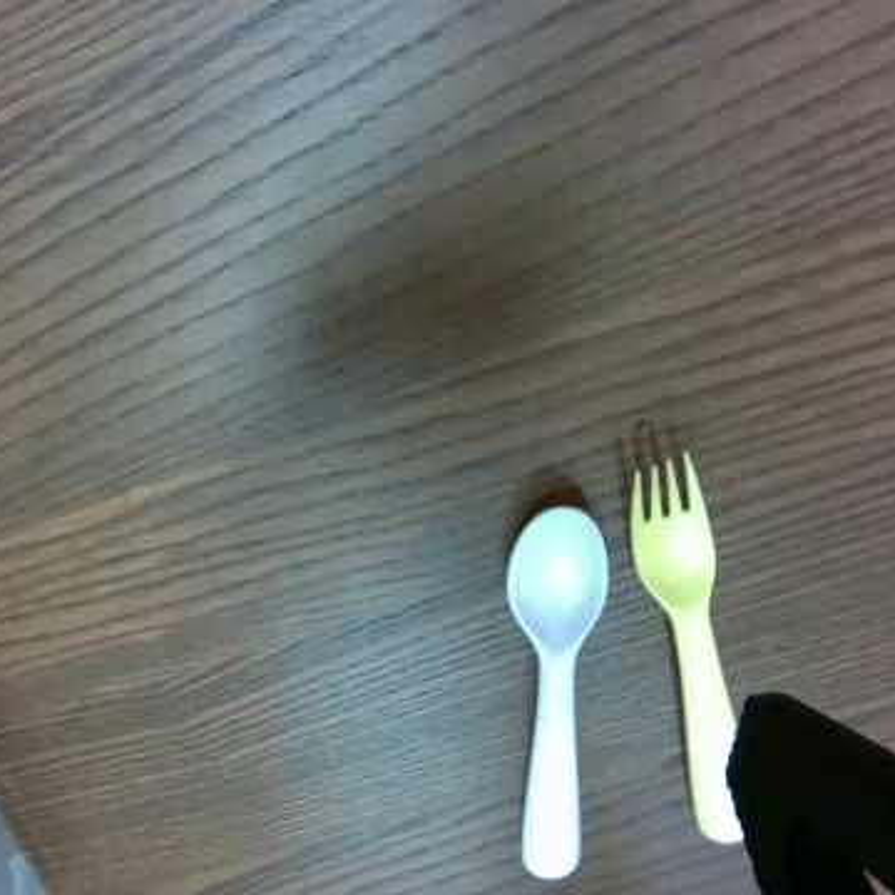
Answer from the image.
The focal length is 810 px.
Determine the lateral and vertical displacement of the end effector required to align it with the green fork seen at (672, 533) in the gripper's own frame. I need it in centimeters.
10.7 cm to the right, then 6.2 cm down.

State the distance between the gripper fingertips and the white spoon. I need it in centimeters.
17.8 cm.

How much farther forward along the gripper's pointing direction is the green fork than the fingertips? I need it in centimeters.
15.1 cm.

